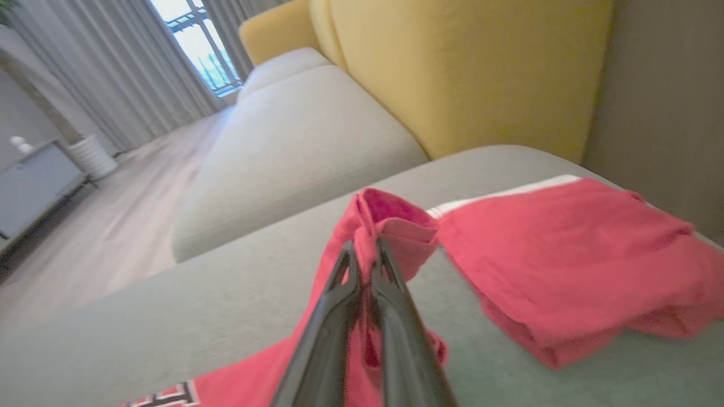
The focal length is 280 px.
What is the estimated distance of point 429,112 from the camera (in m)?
0.503

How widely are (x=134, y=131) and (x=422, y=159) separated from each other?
12.663 feet

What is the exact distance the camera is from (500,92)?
0.433m

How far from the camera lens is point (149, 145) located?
3035 mm

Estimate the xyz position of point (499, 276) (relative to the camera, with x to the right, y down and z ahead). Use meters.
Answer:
(0.093, 0.035, 0.188)

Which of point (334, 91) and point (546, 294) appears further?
point (334, 91)

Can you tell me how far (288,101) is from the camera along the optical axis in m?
0.903

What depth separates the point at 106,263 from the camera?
1.294 m

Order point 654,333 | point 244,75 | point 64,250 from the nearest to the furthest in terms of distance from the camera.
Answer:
point 654,333 < point 64,250 < point 244,75

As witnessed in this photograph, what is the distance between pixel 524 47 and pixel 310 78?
0.889 meters

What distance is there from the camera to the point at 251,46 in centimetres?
220.0

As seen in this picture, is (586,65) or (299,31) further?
(299,31)

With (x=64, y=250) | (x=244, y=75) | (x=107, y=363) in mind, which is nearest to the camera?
(x=107, y=363)

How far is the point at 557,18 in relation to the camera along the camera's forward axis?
1.233 ft

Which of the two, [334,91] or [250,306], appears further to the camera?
[334,91]

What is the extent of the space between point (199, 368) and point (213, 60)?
3748 mm

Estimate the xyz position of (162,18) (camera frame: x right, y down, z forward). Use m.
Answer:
(-2.003, -2.078, 2.677)

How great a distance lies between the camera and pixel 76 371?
0.278 m

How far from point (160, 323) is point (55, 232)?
2.523 m

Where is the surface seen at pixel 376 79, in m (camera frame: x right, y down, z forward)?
(0.040, -0.418, 0.793)

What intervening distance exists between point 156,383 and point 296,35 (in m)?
2.567

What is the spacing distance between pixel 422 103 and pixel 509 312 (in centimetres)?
44.2

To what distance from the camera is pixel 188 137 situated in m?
2.676
